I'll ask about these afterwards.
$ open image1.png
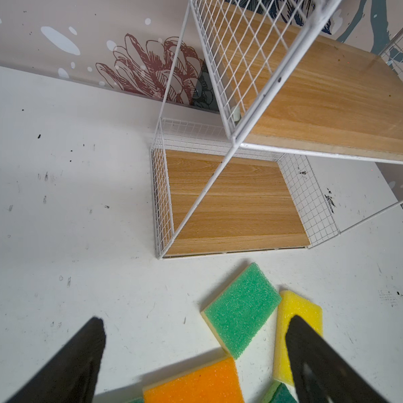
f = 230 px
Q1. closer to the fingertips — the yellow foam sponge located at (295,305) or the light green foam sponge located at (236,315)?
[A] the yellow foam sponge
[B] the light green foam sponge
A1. B

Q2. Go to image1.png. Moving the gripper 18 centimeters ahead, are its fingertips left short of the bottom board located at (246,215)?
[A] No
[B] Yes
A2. B

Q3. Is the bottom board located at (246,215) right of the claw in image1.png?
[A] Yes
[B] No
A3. A

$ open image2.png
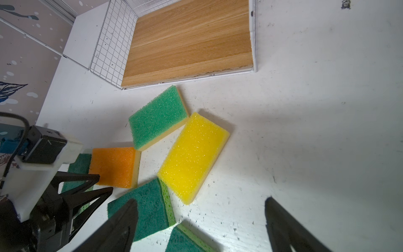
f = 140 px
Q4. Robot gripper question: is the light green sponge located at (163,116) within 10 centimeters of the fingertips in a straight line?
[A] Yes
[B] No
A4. B

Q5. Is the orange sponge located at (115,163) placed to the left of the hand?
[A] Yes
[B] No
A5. A

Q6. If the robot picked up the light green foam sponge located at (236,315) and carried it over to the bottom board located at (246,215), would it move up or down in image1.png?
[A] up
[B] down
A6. A

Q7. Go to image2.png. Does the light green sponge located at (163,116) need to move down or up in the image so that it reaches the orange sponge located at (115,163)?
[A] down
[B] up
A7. A

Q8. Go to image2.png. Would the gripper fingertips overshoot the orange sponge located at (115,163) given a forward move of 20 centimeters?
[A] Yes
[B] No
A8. A

